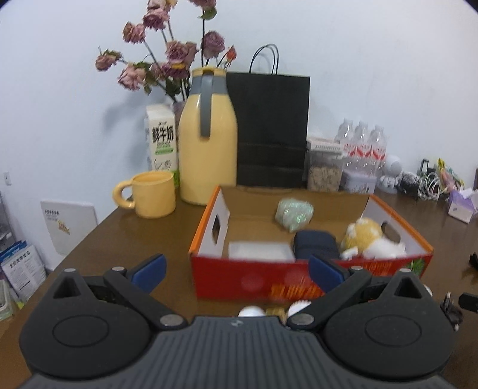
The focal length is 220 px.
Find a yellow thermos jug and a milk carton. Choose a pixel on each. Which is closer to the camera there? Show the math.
Yellow thermos jug: at (208, 124), depth ≈ 42.3 cm
Milk carton: at (160, 124), depth ≈ 53.2 cm
Compare the depths: 42.3 < 53.2
Answer: yellow thermos jug
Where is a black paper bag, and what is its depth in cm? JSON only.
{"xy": [271, 104], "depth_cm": 56.0}
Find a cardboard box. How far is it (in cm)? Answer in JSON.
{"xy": [236, 214], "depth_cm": 45.2}
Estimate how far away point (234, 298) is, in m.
0.247
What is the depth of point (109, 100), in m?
0.668
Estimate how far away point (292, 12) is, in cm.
52.2
